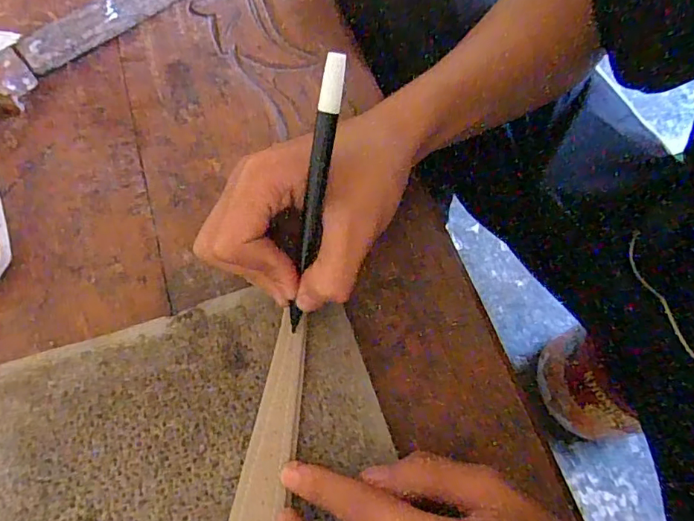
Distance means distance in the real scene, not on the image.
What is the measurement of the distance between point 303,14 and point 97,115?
16.9cm

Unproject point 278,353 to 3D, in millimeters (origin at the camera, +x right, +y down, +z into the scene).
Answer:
(-35, 48, 263)

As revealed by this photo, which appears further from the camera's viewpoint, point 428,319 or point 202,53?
point 202,53

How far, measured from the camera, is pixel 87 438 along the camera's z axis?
0.250 metres

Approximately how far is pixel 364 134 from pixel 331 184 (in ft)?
0.114

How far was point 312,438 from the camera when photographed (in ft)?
0.836

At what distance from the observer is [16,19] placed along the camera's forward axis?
1.264 feet

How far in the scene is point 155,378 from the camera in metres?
0.263

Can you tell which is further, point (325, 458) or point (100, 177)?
point (100, 177)

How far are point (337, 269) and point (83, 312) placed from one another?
16.0cm

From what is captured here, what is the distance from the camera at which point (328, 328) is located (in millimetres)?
276

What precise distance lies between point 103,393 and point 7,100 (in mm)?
219

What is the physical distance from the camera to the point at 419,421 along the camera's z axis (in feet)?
0.883

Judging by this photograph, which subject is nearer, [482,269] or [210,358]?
[210,358]

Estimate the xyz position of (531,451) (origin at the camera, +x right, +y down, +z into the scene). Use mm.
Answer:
(95, 99, 266)

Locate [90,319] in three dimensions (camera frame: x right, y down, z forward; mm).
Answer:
(-146, 34, 292)

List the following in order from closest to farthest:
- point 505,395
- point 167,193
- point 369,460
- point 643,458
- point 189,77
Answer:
point 369,460, point 505,395, point 167,193, point 189,77, point 643,458

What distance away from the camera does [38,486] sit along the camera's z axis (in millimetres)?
240

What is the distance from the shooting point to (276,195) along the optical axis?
9.18 inches

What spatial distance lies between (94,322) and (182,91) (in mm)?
169

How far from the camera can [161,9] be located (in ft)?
1.245

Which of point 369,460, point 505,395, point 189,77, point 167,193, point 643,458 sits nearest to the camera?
point 369,460

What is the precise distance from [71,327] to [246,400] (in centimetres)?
11.3
